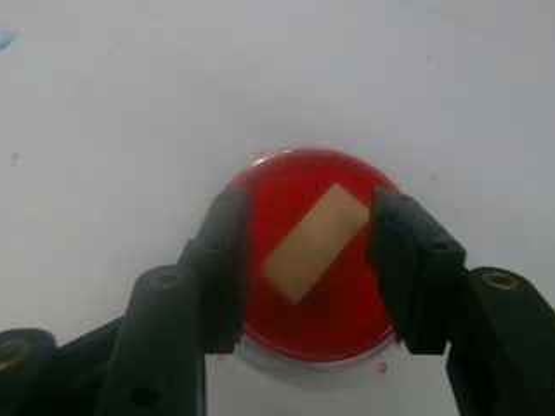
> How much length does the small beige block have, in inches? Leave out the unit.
1.4
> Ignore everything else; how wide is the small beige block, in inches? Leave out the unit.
0.6
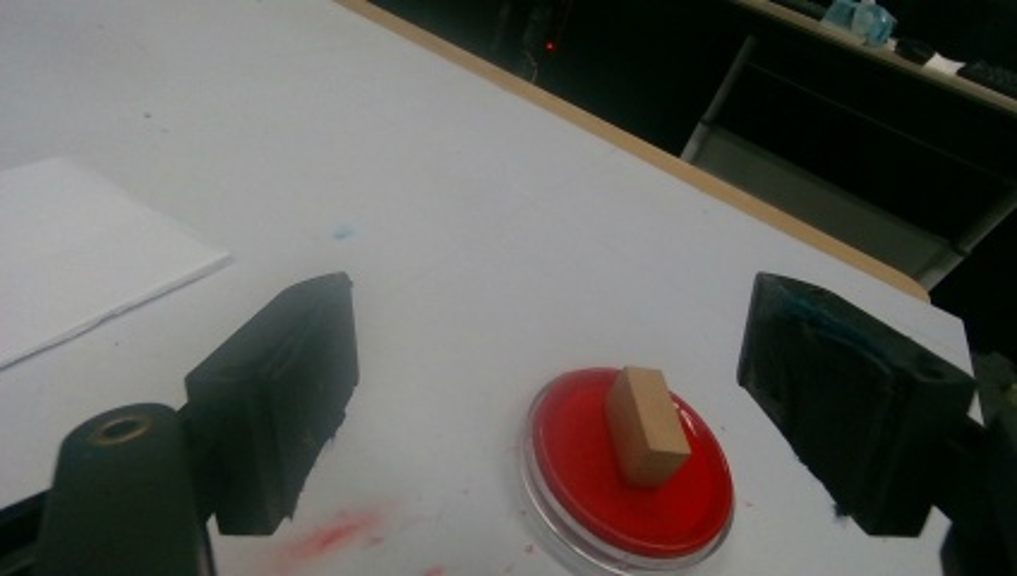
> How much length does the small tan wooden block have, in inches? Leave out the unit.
1.5
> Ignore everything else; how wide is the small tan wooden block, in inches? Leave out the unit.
0.9
